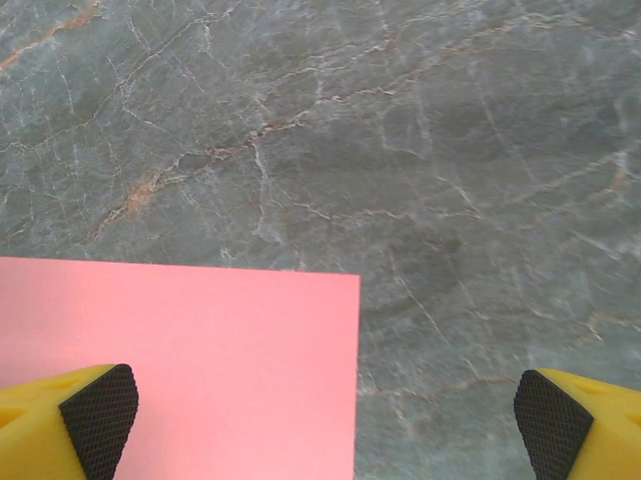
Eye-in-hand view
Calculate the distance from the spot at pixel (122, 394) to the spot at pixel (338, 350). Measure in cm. 8.6 cm
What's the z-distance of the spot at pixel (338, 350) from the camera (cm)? 15.7 cm
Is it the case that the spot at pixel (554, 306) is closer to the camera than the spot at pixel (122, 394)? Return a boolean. False
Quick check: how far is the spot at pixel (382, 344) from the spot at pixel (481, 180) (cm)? 7.4 cm
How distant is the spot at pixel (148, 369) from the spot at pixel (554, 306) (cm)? 17.0 cm
